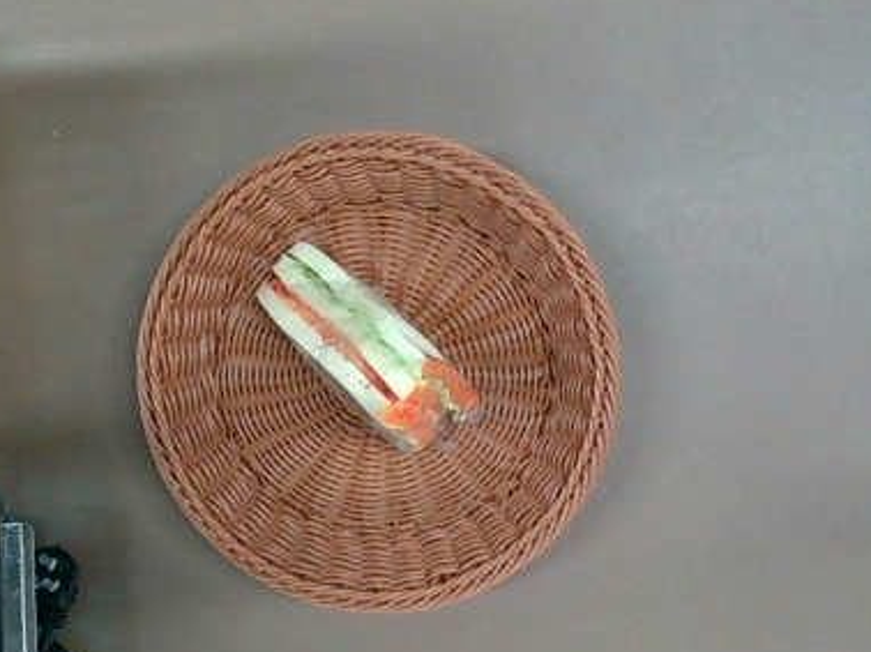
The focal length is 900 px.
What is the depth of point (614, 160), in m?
0.569
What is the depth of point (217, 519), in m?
0.569
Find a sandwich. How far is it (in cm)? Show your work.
Location: (367, 346)
Opposite edges: (332, 379), (397, 314)
Size in the image = √((397 - 332)² + (379 - 314)²) = 92 px
Actual size ≈ 5.0 cm
Depth = focal length · actual size / size in the image = 900 · 5.0 / 92 = 48.9 cm
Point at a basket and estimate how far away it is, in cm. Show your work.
Location: (238, 501)
Opposite edges: (137, 372), (618, 372)
Size in the image = 618 - 137 = 481 px
Actual size ≈ 29.3 cm
Depth = focal length · actual size / size in the image = 900 · 29.3 / 481 = 54.8 cm
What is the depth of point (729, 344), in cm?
59.0
